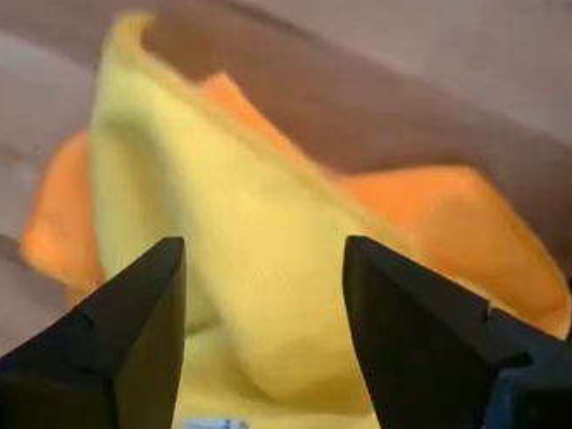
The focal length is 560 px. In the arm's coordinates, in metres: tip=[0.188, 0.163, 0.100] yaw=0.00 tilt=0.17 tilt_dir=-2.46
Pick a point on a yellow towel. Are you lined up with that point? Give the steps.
Yellow towel: at (238, 242)
Where the gripper would land: (289, 80)
Offset right in the image ≈ -0.012 m
Offset up in the image ≈ -0.033 m
Image right, in the arm's axes = (cos(yaw), sin(yaw)) = (cos(0.00), sin(0.00)) = (1.000, 0.000)
Image up, in the arm's axes = (-sin(yaw), cos(yaw)) = (0.000, 1.000)
Move = offset right * image right + offset up * image up = -0.012 * (1.000, 0.000) + (-0.033) * (0.000, 1.000) = (-0.012, -0.033) m
Goal = tip + move = (0.188, 0.163) + (-0.012, -0.033) = (0.176, 0.130) m
Distance to move = sqrt((-0.012)^2 + (-0.033)^2) = 0.035 m
Lined up (within 0.02 m)? 0.035 >= 0.02, so no
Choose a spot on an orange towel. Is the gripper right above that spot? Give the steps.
Orange towel: at (471, 242)
Where the gripper would land: (289, 80)
Offset right in the image ≈ 0.073 m
Offset up in the image ≈ -0.058 m
Image right, in the arm's axes = (cos(yaw), sin(yaw)) = (cos(0.00), sin(0.00)) = (1.000, 0.000)
Image up, in the arm's axes = (-sin(yaw), cos(yaw)) = (0.000, 1.000)
Move = offset right * image right + offset up * image up = 0.073 * (1.000, 0.000) + (-0.058) * (0.000, 1.000) = (0.073, -0.058) m
Goal = tip + move = (0.188, 0.163) + (0.073, -0.058) = (0.261, 0.105) m
Distance to move = sqrt(0.073^2 + (-0.058)^2) = 0.093 m
Lined up (within 0.02 m)? 0.093 >= 0.02, so no
